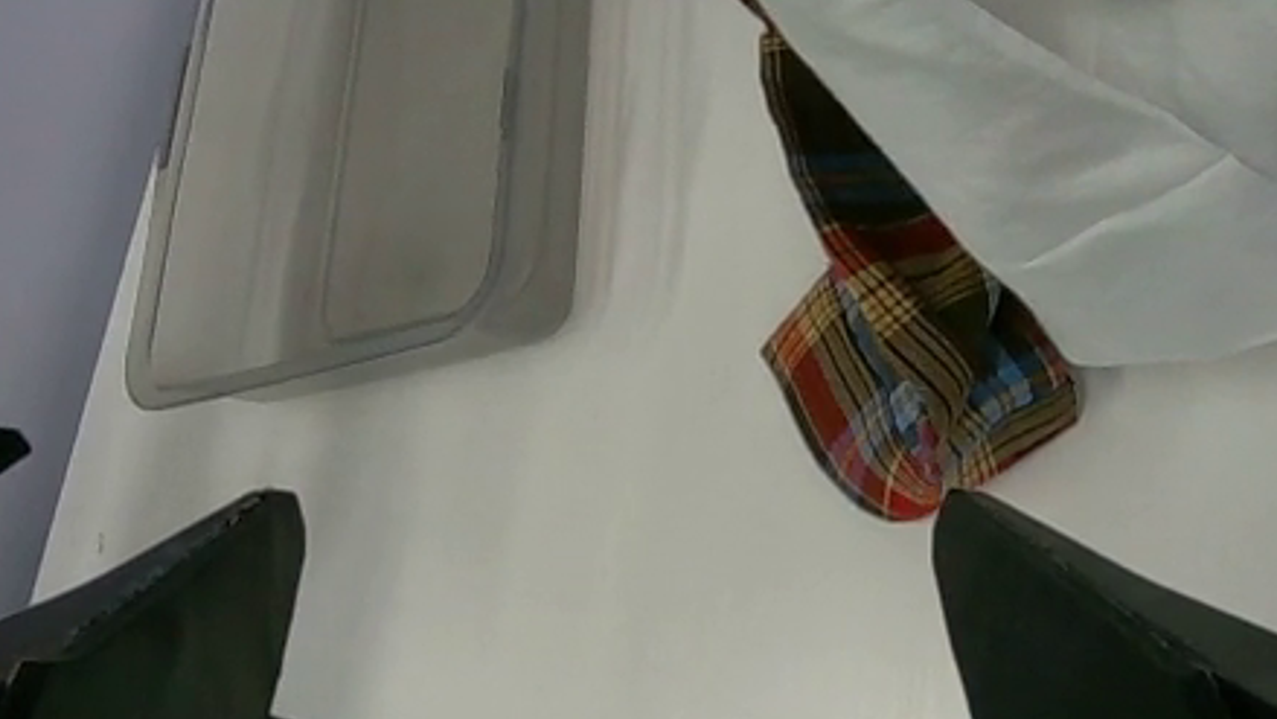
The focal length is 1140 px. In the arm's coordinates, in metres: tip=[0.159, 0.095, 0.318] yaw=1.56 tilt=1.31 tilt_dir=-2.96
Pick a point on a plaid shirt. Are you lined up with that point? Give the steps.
Plaid shirt: pixel (920, 376)
Spot straight below the gripper: (1171, 673)
Error right in the image ≈ -0.047 m
Error up in the image ≈ 0.094 m
Image right, in the arm's axes = (cos(yaw), sin(yaw)) = (cos(1.56), sin(1.56)) = (0.011, 1.000)
Image up, in the arm's axes = (-sin(yaw), cos(yaw)) = (-1.000, 0.011)
Move = error right · image right + error up · image up = -0.047 · (0.011, 1.000) + 0.094 · (-1.000, 0.011) = (-0.095, -0.046) m
Target = tip + move = (0.159, 0.095) + (-0.095, -0.046) = (0.064, 0.049) m
Length of the move = √((-0.095)² + (-0.046)²) = 0.106 m
Lined up (within 0.02 m)? 0.106 ≥ 0.02, so no
